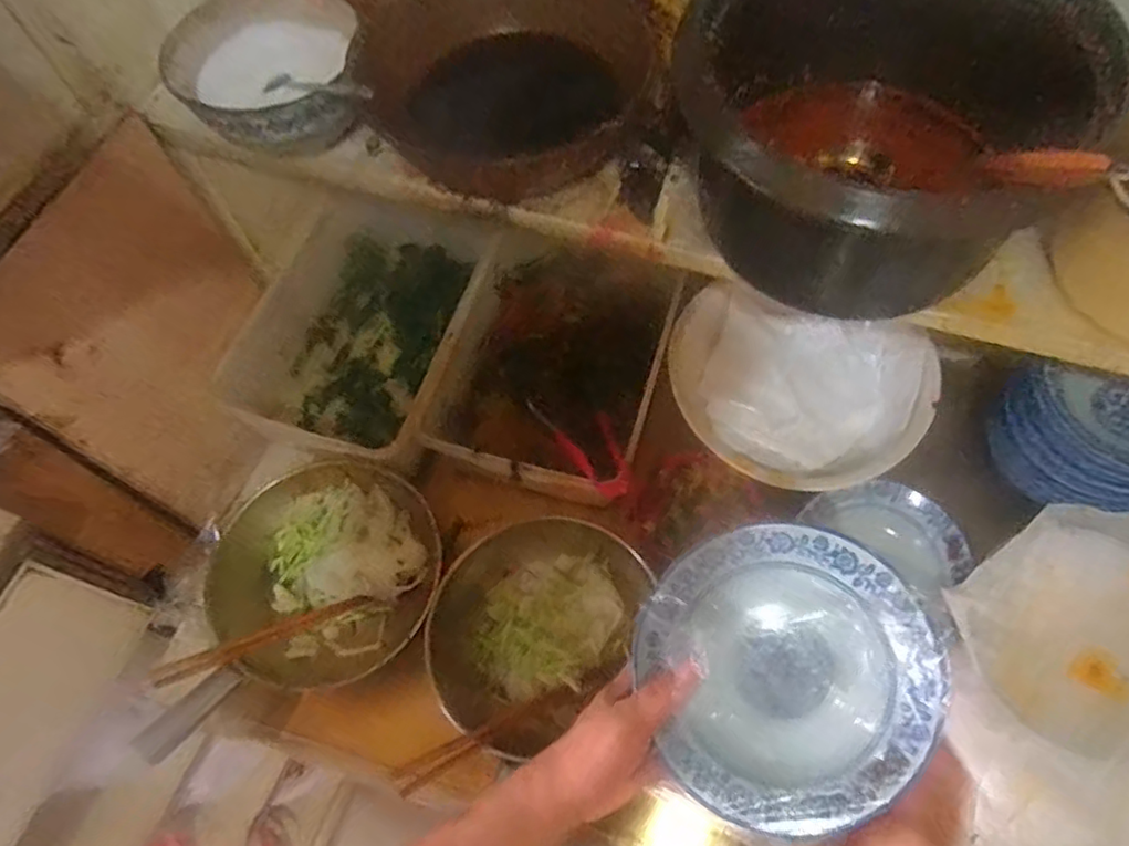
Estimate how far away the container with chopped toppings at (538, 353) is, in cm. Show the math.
Edge pixels: (609, 247), (528, 490)
Actual size ≈ 28.1 cm
Size in the image = √((609 - 528)² + (490 - 247)²) = 256 px
Focal length ≈ 680 px
Depth = focal length × actual size / size in the image = 680 × 28.1 / 256 = 74.6 cm
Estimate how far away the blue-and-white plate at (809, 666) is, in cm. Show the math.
Edge pixels: (786, 523), (788, 845)
Actual size ≈ 19.1 cm
Size in the image = √((788 - 786)² + (845 - 523)²) = 322 px
Depth = focal length × actual size / size in the image = 680 × 19.1 / 322 = 40.3 cm
